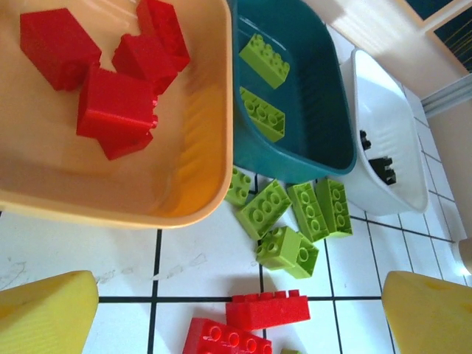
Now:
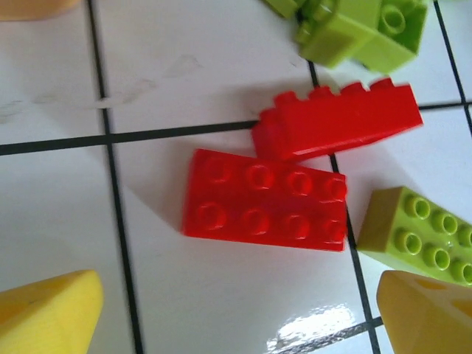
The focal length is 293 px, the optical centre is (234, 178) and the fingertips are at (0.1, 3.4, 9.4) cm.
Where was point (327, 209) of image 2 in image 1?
out of view
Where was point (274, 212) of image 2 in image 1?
out of view
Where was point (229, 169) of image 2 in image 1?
[220, 333]
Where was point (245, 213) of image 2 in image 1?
out of view
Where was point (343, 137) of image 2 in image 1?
[274, 322]
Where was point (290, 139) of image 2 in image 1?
[250, 321]
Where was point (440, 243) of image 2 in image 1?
out of view
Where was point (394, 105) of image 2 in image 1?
[299, 307]
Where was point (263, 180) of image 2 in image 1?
[234, 342]
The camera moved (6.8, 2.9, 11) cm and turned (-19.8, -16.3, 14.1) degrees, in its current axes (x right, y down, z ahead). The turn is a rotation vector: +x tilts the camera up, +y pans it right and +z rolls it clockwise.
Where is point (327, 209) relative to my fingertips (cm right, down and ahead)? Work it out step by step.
Match in image 1: out of view, so can't triangulate
Depth ~ 11.2 cm
Right of the camera = (x - centre x) * depth / focal length = (327 - 234) * 11.2 / 293 = 3.6 cm
Down from the camera = (y - centre y) * depth / focal length = (209 - 178) * 11.2 / 293 = 1.2 cm
From the fingertips = (right, down, depth) - fingertips = (3.6, 1.2, 11.2) - (0.1, 3.4, 9.4) = (3.5, -2.2, 1.8) cm
Would the fingertips close on that exact spot? no
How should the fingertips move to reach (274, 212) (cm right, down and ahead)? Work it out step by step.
Match in image 1: out of view, so can't triangulate
Depth ~ 10.6 cm
Right of the camera = (x - centre x) * depth / focal length = (274 - 234) * 10.6 / 293 = 1.4 cm
Down from the camera = (y - centre y) * depth / focal length = (212 - 178) * 10.6 / 293 = 1.2 cm
From the fingertips = (right, down, depth) - fingertips = (1.4, 1.2, 10.6) - (0.1, 3.4, 9.4) = (1.3, -2.2, 1.2) cm
Would the fingertips close on that exact spot? no
